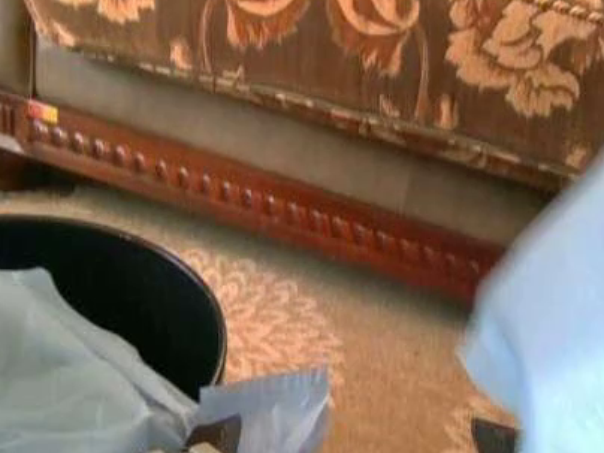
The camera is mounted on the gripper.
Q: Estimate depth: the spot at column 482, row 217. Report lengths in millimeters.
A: 801 millimeters
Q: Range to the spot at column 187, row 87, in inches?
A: 32.9 inches
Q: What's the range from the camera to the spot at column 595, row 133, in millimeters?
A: 655 millimeters
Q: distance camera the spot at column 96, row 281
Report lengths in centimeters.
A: 35.3 centimeters
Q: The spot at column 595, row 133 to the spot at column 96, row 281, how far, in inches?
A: 25.3 inches
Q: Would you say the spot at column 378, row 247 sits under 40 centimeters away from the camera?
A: No
